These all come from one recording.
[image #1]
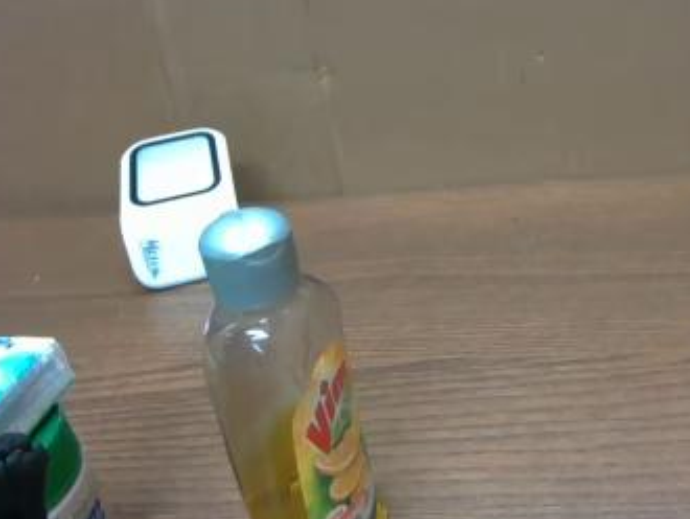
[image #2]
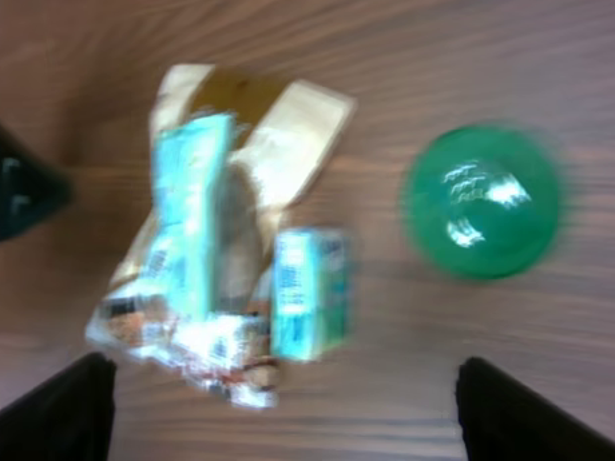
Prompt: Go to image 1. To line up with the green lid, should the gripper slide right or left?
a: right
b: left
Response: b

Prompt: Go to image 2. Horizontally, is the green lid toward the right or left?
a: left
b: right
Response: b

